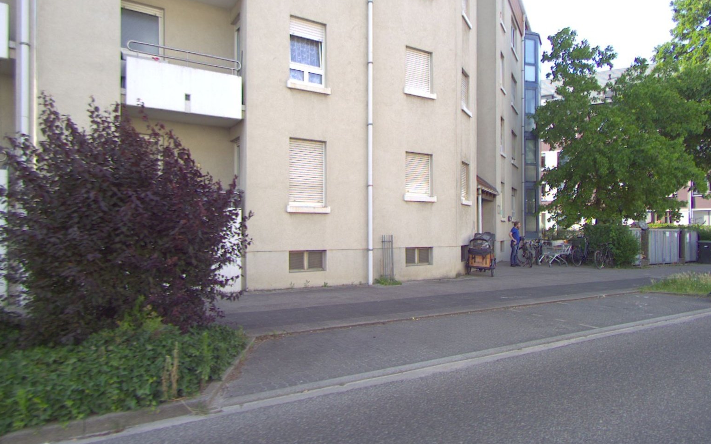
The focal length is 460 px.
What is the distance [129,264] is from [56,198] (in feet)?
2.81

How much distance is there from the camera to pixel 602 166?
63.8ft

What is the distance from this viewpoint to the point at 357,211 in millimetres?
11545

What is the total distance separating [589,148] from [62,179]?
20.8 m

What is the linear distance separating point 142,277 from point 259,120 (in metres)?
6.33

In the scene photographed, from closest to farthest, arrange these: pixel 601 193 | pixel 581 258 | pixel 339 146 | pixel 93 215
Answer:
pixel 93 215 < pixel 339 146 < pixel 581 258 < pixel 601 193

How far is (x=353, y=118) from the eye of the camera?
11.5m

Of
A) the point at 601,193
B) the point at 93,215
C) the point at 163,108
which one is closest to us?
the point at 93,215

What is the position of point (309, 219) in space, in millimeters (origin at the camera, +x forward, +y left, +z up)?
(10788, 1080, 52)

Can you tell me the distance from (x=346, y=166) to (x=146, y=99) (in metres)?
4.70

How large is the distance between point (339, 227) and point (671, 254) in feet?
60.5

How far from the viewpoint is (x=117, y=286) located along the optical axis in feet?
14.3

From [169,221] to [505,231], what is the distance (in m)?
15.2

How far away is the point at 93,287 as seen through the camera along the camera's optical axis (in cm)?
413

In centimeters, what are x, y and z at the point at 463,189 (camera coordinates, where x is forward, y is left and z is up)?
(1495, -352, 103)

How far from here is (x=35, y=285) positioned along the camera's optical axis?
14.5 feet

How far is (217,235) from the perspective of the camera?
480 centimetres

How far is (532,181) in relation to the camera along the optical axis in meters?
23.3

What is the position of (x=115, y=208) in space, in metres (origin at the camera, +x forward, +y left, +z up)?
(4.39, 2.32, 0.13)

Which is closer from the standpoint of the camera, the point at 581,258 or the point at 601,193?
the point at 581,258

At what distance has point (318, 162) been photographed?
36.3 ft

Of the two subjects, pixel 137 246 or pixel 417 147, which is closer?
pixel 137 246

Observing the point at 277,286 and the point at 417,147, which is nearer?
the point at 277,286
